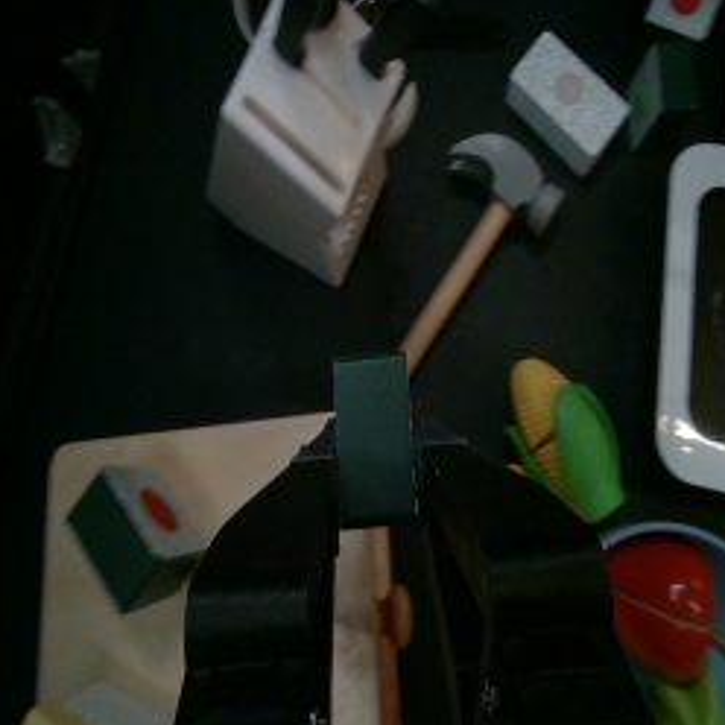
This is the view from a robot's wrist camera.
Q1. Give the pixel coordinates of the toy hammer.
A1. x=483, y=238

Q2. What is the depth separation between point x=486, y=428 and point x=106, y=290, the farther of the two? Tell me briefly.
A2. Around 1.7 in, I think.

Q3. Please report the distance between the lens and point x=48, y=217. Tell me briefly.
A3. It's 12.9 in away.

